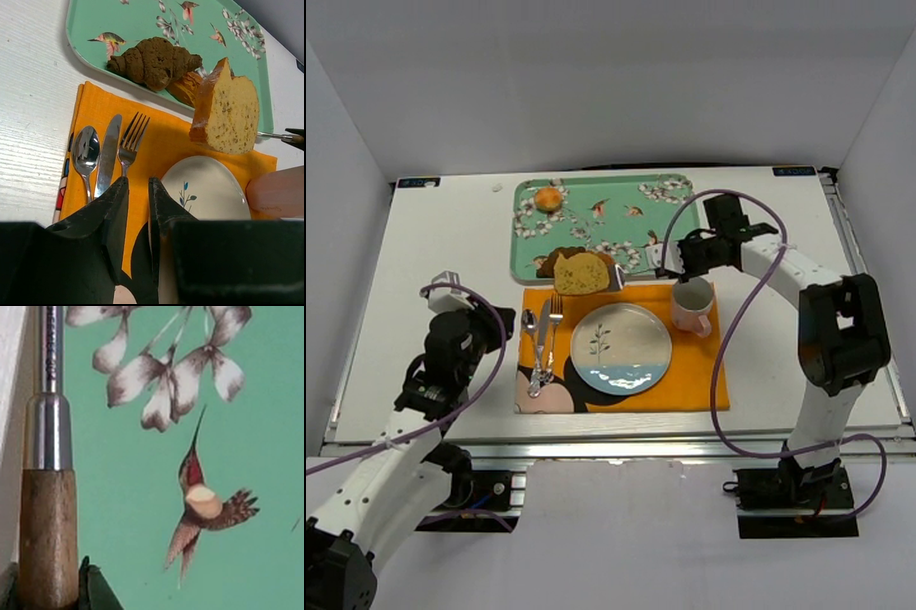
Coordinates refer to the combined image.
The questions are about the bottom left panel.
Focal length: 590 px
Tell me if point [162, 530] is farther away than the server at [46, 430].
Yes.
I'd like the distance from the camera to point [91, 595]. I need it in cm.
11.8 centimeters.
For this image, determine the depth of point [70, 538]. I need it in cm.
11.3 centimeters.
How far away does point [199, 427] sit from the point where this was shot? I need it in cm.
27.7 centimeters.
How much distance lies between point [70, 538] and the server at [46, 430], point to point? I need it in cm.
2.1 centimeters.
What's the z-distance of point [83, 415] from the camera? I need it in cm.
23.9 centimeters.
